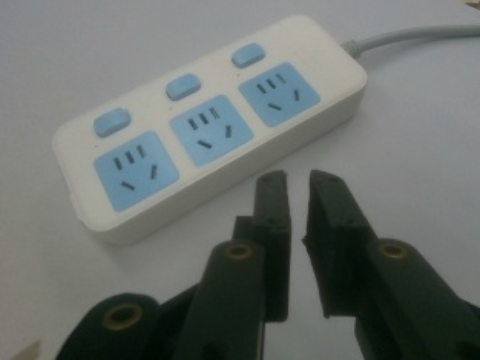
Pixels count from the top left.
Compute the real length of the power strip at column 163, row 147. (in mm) ~167 mm
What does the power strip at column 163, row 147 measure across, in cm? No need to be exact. ~7 cm
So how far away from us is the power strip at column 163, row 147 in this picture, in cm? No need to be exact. ~17 cm
